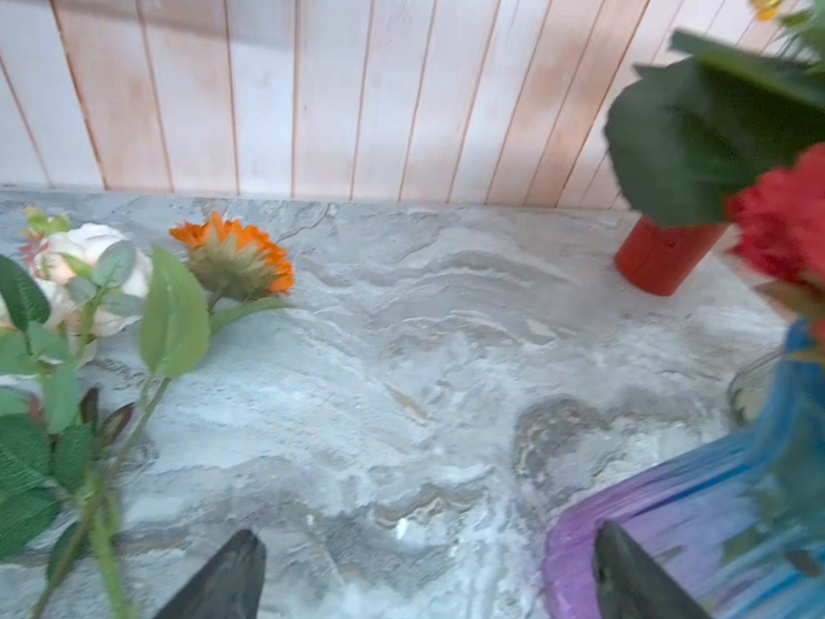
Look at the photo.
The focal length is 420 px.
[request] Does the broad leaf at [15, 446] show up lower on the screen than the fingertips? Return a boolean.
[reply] False.
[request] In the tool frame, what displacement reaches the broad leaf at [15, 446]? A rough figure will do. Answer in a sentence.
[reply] It's 247mm left, 94mm down and 133mm forward in the gripper's frame.
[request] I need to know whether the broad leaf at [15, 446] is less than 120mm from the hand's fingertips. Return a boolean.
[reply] false
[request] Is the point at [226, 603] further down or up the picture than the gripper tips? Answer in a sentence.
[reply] The point at [226, 603] is further down in the picture.
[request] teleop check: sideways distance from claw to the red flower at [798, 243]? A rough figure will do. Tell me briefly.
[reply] Close to 89mm right.
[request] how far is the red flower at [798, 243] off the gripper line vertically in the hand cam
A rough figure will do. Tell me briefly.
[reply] Looks like 57mm up.
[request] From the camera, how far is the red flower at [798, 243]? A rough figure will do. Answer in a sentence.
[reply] That's 98mm.
